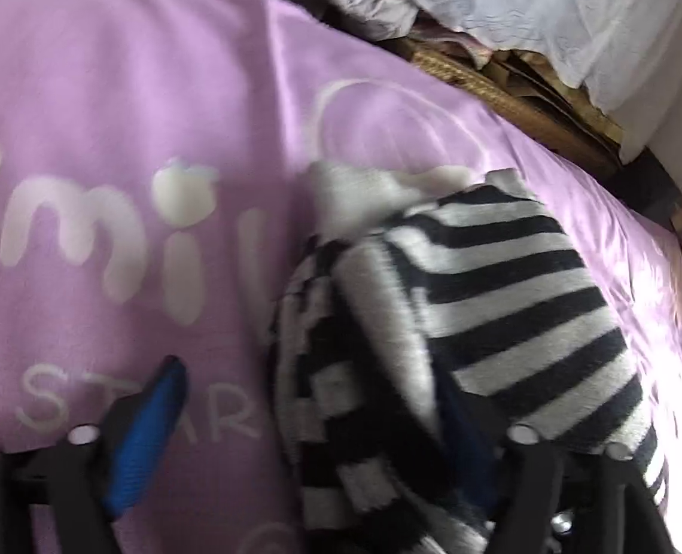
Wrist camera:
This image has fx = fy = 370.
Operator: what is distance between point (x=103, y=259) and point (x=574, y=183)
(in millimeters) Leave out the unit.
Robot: 458
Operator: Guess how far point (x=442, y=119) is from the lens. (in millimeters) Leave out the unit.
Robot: 277
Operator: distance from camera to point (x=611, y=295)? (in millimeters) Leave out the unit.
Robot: 342
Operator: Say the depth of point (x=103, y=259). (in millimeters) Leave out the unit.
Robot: 112
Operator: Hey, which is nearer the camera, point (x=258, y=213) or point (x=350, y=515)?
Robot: point (x=350, y=515)
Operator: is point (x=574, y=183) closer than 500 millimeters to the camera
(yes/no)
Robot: Yes.
